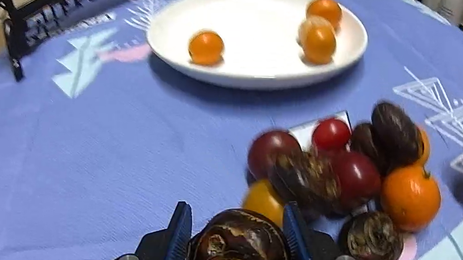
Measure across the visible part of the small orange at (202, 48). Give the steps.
Actual size ~ 3.5 cm
Edges: (188, 48), (223, 48)
Size in the image = 223 - 188 = 35 px
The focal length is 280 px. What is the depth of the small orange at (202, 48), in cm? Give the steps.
Depth = focal length * actual size / size in the image = 280 * 3.5 / 35 = 28.0 cm
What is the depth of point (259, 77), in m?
0.22
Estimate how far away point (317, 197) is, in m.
0.14
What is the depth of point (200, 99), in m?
0.26
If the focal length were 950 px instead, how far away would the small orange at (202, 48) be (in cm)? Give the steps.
Depth = focal length * actual size / size in the image = 950 * 3.5 / 35 = 95.0 cm
